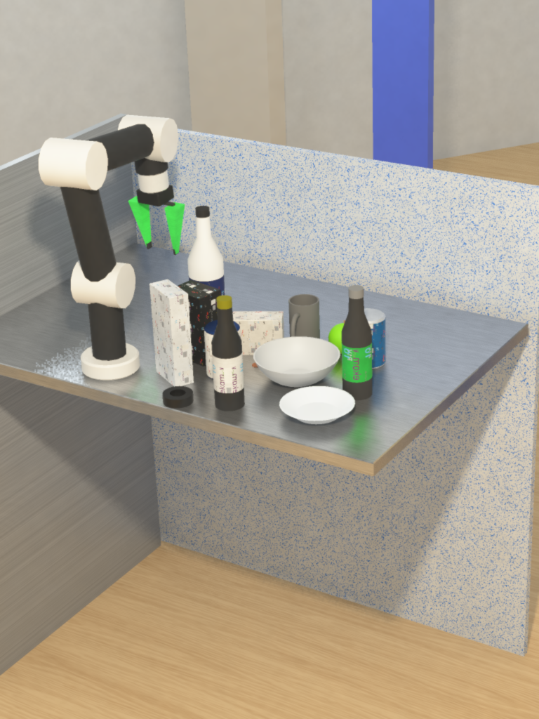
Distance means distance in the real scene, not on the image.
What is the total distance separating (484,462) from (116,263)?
1047 mm

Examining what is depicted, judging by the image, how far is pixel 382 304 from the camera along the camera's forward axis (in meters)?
3.514

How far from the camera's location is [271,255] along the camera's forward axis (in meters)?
3.741

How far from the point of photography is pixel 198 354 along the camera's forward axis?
10.668ft

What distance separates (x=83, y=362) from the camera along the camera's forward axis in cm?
322.1

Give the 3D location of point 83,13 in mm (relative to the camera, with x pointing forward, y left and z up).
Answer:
(6356, 763, 1421)

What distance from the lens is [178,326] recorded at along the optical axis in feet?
10.228

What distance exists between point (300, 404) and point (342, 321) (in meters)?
0.420

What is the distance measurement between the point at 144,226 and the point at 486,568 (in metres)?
1.184

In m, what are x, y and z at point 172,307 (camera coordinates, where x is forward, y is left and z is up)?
(3.093, 0.195, 0.105)

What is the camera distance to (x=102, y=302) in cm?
315.4

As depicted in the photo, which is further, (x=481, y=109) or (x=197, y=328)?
(x=481, y=109)

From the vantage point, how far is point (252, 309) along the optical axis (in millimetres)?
3516

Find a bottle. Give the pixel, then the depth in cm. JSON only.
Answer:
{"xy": [356, 347], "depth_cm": 303.9}

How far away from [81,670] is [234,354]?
118.3 centimetres

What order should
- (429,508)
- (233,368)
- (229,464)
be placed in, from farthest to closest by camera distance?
1. (229,464)
2. (429,508)
3. (233,368)

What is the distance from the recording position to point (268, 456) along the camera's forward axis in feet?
13.126

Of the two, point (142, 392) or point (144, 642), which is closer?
point (142, 392)
